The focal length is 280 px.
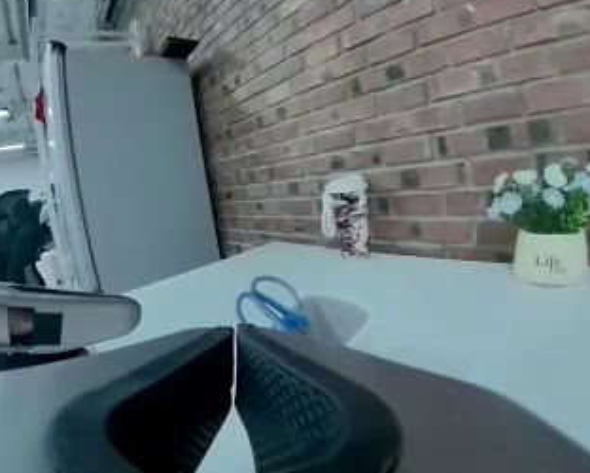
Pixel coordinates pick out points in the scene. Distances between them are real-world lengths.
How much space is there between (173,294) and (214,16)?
1.007m

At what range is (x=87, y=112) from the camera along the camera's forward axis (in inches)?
27.64

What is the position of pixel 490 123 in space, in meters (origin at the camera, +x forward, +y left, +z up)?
(0.473, -0.373, 0.191)

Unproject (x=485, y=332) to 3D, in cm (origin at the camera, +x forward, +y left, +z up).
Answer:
(34.7, -24.4, -12.6)

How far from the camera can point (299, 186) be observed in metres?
0.837

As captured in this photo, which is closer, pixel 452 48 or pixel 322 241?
pixel 452 48

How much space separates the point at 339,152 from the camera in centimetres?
71.4

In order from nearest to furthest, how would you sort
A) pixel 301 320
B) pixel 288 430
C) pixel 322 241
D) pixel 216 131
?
pixel 288 430 < pixel 301 320 < pixel 322 241 < pixel 216 131

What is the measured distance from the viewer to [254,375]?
97mm

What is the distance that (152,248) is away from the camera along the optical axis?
0.925 meters

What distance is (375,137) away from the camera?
63.8 centimetres

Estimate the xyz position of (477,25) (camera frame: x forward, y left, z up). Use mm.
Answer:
(417, -361, 367)

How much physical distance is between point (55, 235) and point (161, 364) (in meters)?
1.471

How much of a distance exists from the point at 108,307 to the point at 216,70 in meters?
1.051

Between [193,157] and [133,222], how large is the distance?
342 mm

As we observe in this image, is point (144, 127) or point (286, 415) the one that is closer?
point (286, 415)

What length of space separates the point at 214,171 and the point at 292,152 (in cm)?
44.9

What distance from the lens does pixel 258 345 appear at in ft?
0.319

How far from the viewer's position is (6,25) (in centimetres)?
137.3

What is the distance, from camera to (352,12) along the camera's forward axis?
0.555 meters

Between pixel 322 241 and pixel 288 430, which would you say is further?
pixel 322 241

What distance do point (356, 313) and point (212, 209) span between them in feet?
3.387

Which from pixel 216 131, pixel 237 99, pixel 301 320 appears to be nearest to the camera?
pixel 301 320
